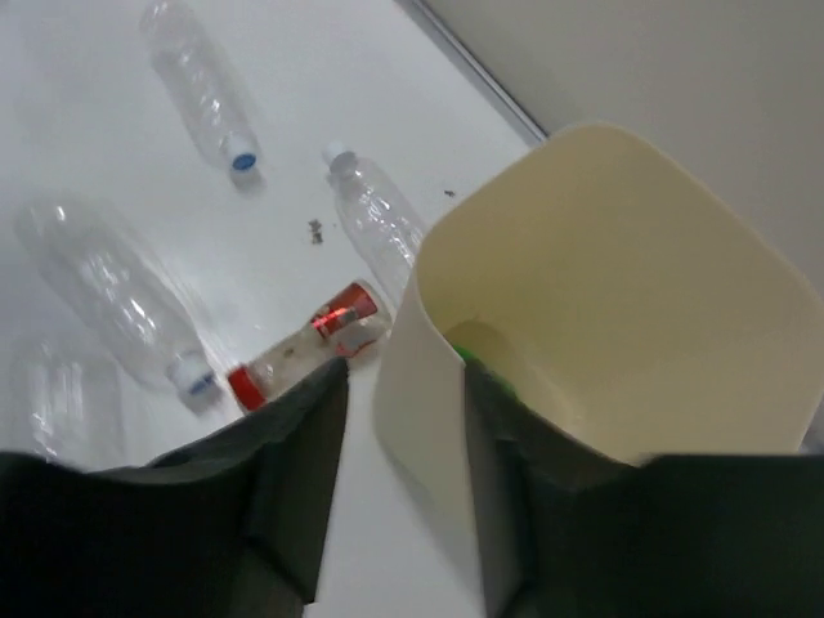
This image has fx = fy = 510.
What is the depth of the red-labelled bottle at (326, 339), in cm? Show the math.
Physical size ≈ 14.6 cm
Opposite edges: (240, 402), (380, 300)
Size in the image = √((380 − 240)² + (402 − 300)²) = 173 px
Distance from the camera = focal length × physical size ÷ size in the image = 510 × 14.6 ÷ 173 = 43.0 cm
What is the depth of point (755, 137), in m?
0.492
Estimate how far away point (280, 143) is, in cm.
57.7
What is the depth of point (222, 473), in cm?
6.6
